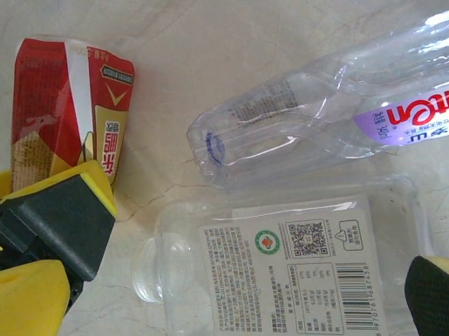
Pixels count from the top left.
If the wrist turned the camera toward the purple label at (366, 111), would it be turning right or left?

right

To approach the purple label at (366, 111) from the side away from the white label at (296, 268), do I come in from the right or left, in the camera view?

right

